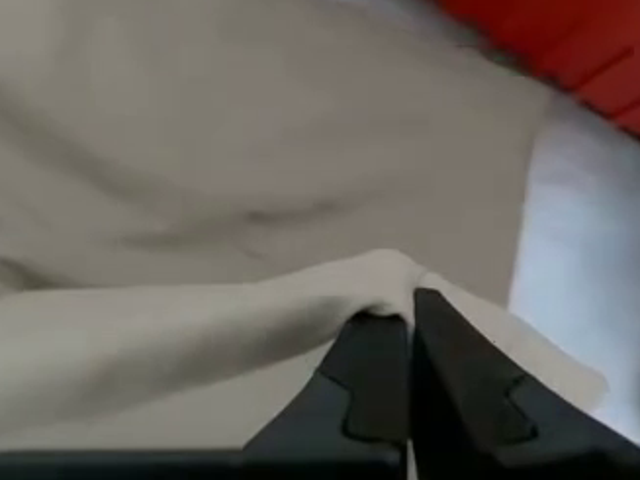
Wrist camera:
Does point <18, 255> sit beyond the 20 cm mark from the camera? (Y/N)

Y

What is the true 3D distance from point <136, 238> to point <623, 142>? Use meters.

0.329 m

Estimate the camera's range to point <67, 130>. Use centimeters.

33.6 cm

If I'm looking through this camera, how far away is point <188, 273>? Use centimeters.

33.3 cm

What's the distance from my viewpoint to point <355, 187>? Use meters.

0.372 m

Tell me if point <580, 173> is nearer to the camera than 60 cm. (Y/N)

Y

